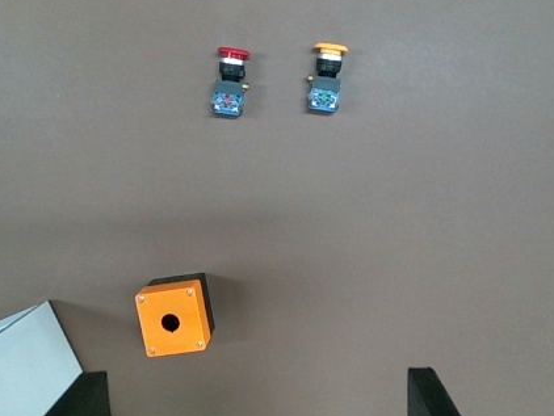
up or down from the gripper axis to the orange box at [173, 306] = Down.
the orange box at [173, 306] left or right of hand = Left.
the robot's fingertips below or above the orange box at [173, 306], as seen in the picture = Below.
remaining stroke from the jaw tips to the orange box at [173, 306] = 414 mm.
